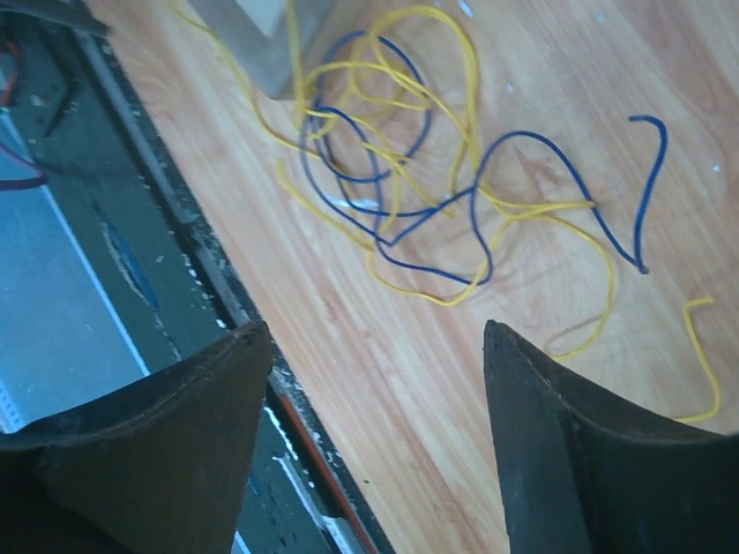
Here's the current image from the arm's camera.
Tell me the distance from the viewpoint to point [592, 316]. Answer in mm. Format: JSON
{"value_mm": 208}
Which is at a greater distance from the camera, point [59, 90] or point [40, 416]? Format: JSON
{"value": "point [40, 416]"}
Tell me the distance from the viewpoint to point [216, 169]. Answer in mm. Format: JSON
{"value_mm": 316}
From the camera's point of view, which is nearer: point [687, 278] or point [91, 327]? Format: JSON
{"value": "point [687, 278]"}
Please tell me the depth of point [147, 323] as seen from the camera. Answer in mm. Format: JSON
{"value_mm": 403}
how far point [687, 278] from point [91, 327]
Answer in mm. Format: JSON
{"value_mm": 469}
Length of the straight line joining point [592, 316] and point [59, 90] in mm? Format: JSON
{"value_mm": 397}
